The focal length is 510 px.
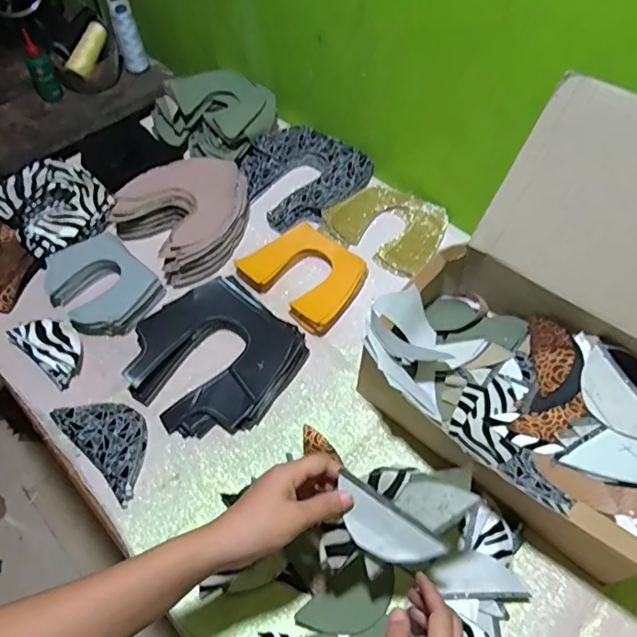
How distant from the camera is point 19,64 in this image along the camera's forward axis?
95.8 cm

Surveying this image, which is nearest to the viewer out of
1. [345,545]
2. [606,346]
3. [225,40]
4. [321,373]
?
[345,545]

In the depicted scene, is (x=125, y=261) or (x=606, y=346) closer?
(x=606, y=346)

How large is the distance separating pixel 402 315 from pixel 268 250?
0.813ft

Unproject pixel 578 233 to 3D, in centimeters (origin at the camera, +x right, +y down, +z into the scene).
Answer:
(26.9, -8.8, 54.5)

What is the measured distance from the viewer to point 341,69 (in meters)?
0.744

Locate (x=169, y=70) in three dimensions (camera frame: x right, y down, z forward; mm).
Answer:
(-300, -497, 1038)

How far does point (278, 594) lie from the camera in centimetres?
48.5

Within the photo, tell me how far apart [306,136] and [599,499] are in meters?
0.645

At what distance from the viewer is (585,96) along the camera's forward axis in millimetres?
507

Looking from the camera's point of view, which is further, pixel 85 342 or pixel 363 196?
pixel 363 196

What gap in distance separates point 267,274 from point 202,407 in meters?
0.212

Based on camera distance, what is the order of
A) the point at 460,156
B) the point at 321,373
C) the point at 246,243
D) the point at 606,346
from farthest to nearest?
the point at 246,243 > the point at 460,156 > the point at 321,373 > the point at 606,346

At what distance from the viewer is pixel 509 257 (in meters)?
0.582

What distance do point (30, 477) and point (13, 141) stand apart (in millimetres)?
820

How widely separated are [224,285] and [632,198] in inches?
17.86

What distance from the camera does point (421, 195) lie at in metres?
0.772

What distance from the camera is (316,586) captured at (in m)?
0.482

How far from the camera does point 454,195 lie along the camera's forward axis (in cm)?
73.7

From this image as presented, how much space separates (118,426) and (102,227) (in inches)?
12.57

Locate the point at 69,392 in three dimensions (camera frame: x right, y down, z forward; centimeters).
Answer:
(-30.5, 9.0, 61.3)

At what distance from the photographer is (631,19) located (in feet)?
1.881

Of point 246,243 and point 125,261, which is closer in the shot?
point 125,261
